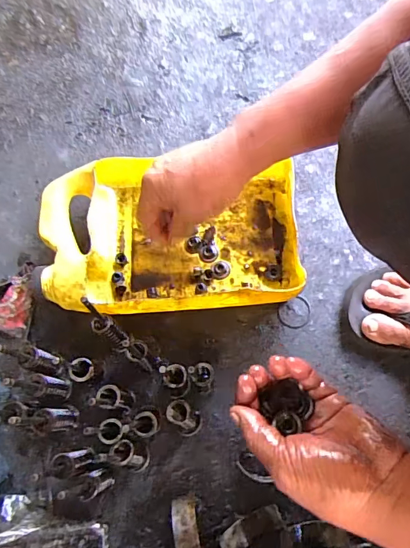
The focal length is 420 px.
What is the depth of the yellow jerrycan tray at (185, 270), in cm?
49.5
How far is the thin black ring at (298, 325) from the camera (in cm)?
50.0
